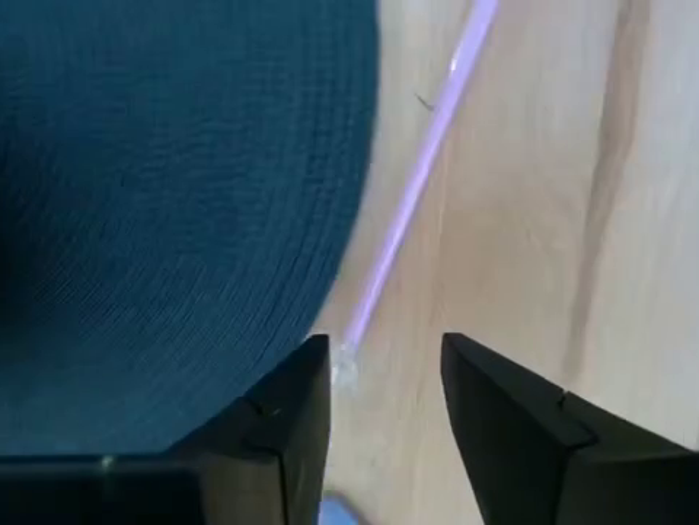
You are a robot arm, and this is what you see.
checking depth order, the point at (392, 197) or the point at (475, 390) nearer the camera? The point at (475, 390), I think.
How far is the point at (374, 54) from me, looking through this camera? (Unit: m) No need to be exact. I'd say 0.15 m.
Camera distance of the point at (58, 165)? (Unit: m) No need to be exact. 0.17 m.
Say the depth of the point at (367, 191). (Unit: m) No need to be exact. Somewhere near 0.16 m.
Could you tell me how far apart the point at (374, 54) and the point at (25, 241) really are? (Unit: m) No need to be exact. Straight line: 0.15 m.
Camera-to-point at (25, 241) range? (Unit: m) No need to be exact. 0.17 m.
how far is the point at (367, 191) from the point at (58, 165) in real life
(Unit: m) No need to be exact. roughly 0.11 m
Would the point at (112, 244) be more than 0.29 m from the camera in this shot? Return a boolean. False
